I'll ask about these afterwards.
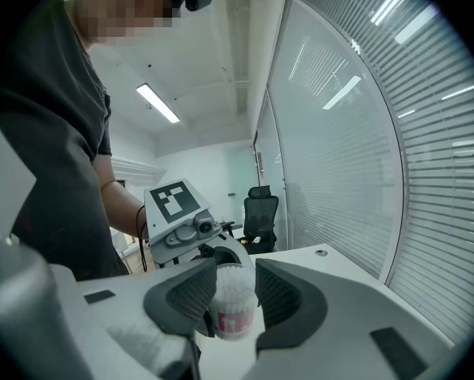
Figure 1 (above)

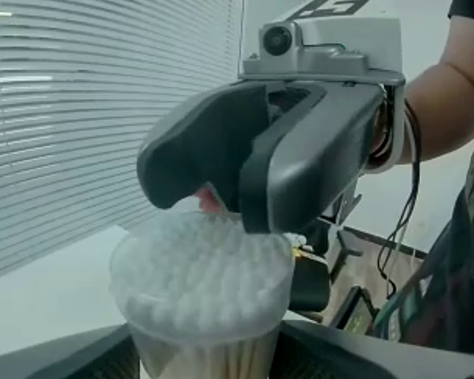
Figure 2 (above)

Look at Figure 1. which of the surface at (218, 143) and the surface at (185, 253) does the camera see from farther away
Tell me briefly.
That would be the surface at (218, 143).

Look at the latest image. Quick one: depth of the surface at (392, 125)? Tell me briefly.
0.13 m, roughly.

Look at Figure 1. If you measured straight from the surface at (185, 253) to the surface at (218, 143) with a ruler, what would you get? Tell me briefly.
They're about 3.54 m apart.

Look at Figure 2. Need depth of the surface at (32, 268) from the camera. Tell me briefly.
0.37 m.

